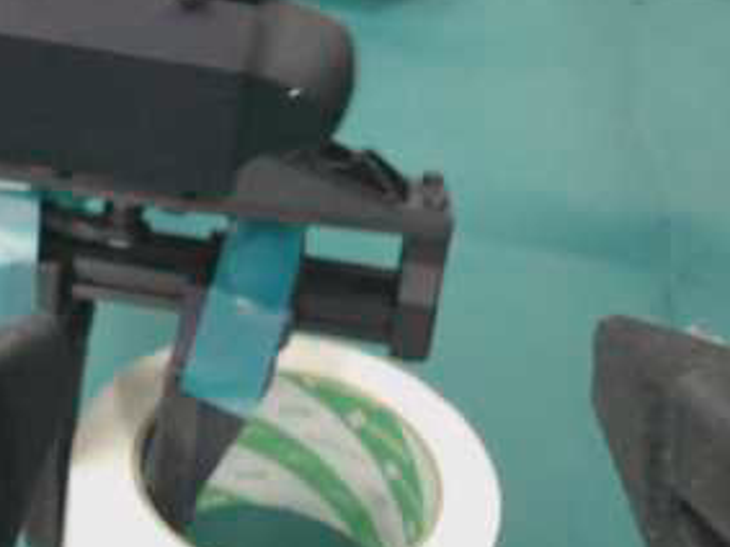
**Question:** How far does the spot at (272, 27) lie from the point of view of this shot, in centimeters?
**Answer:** 31.0 centimeters

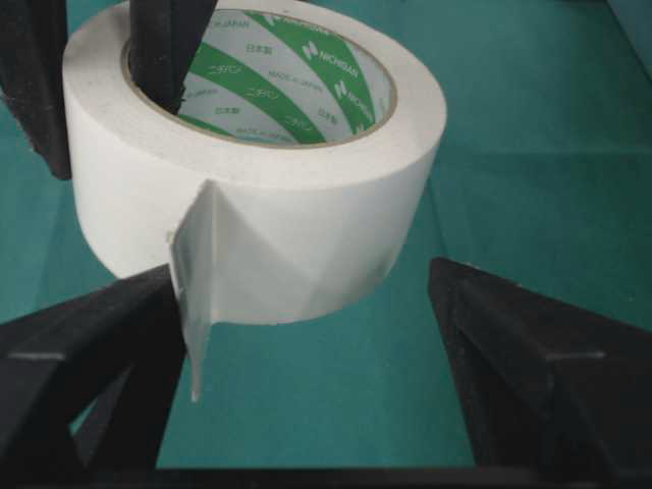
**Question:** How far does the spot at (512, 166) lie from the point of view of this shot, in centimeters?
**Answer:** 47.2 centimeters

